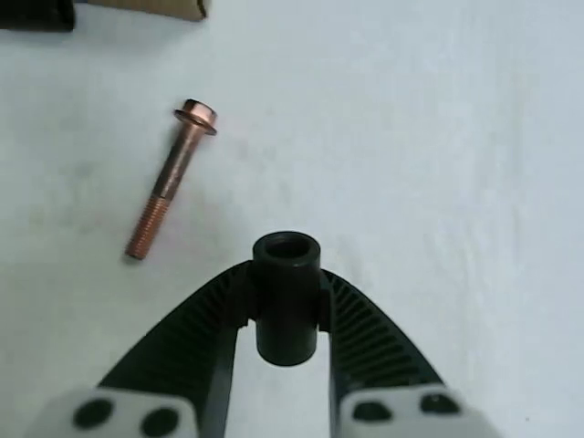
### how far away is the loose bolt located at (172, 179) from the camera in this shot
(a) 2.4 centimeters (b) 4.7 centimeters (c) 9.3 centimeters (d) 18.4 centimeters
d

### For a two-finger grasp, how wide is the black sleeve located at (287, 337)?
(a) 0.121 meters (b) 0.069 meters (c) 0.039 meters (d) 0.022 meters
d

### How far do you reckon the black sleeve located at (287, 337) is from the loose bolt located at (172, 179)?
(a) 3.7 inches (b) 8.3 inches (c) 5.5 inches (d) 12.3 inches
a

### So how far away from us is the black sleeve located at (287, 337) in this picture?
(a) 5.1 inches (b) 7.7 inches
a

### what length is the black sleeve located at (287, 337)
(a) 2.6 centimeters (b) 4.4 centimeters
b

